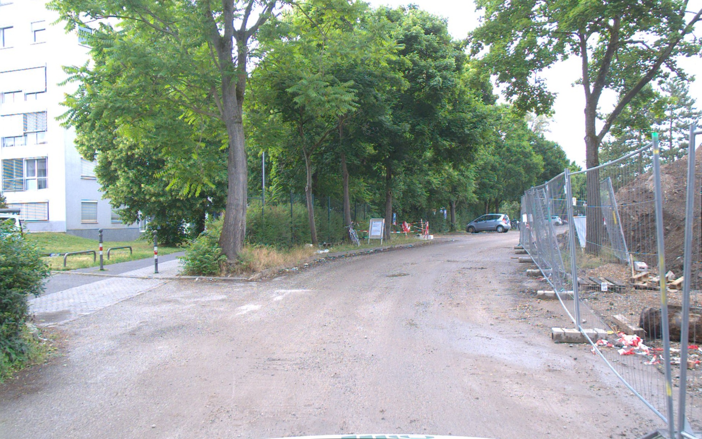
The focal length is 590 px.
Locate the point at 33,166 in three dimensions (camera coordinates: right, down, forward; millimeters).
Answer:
(-23731, -3472, 43381)

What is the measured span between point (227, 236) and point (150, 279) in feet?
6.76

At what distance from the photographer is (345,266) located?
16.9 m

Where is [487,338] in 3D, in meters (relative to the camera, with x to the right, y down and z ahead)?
(1.62, 1.44, 7.30)

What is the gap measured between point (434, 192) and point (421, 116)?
19.3m

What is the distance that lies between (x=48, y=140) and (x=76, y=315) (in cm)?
3766

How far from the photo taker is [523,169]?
216 ft

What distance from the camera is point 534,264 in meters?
16.2

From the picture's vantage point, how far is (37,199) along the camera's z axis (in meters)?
42.4

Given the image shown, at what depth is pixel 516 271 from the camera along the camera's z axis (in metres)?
14.8

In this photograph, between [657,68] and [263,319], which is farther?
[657,68]

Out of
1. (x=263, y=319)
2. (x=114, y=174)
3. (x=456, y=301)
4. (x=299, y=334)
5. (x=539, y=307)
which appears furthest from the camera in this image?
(x=114, y=174)

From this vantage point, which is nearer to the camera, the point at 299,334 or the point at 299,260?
the point at 299,334

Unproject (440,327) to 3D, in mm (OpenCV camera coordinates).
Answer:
(1161, 1467, 8142)

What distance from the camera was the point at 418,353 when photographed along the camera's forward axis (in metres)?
6.63

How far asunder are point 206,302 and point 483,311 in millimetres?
4844

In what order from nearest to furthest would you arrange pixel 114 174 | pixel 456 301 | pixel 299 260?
pixel 456 301
pixel 299 260
pixel 114 174

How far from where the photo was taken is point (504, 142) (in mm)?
63206

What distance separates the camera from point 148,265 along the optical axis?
58.5ft

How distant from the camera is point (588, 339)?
690 cm

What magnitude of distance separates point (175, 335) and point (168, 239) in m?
24.9

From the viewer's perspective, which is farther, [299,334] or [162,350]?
[299,334]

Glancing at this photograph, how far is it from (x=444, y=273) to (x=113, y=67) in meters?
10.0
